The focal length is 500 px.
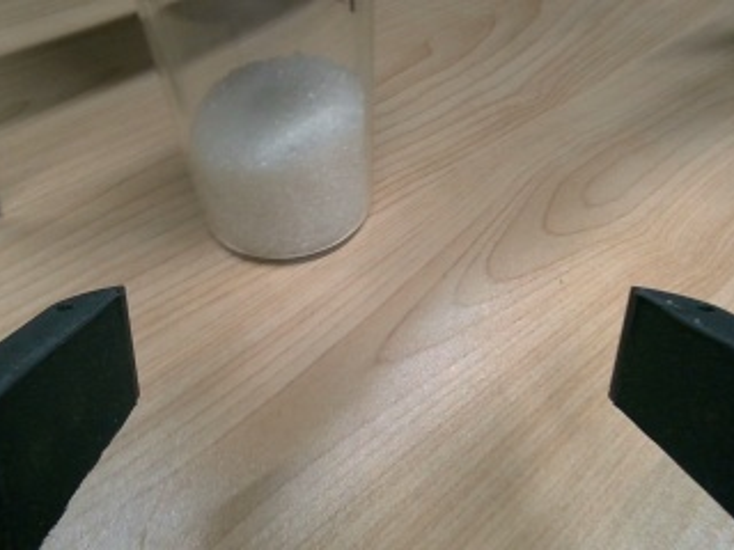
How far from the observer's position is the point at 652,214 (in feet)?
0.43

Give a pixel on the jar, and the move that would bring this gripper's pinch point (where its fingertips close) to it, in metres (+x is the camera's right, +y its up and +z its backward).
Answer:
(283, 161), offset (-0.016, 0.030, 0.016)

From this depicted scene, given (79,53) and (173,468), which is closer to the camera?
(173,468)

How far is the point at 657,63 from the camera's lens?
18.5 cm

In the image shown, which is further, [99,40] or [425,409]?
[99,40]

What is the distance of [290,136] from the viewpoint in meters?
0.10

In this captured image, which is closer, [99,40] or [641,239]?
[641,239]

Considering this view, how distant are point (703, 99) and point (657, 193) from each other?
0.06m

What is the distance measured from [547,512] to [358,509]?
30mm

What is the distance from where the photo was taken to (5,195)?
0.434 feet

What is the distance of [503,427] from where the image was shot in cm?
9.2

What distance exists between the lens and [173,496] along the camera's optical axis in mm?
82

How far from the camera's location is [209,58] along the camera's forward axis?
83mm

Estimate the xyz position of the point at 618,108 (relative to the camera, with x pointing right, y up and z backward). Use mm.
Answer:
(79, 52, -164)

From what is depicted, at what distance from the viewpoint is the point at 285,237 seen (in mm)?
112

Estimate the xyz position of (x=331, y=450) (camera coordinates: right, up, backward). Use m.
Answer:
(-0.006, -0.031, -0.088)

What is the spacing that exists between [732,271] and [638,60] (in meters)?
0.10
